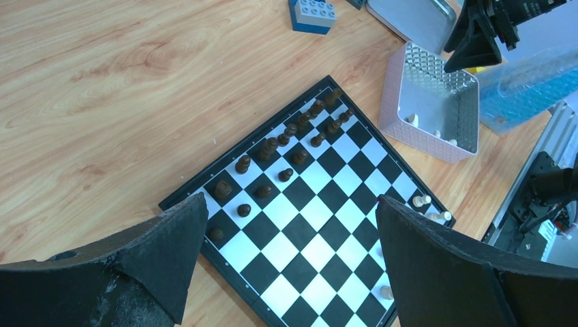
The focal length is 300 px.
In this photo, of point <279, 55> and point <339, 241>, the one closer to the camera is point <339, 241>.
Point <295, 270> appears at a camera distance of 14.5 inches.
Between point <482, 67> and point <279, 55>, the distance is 17.7 inches.
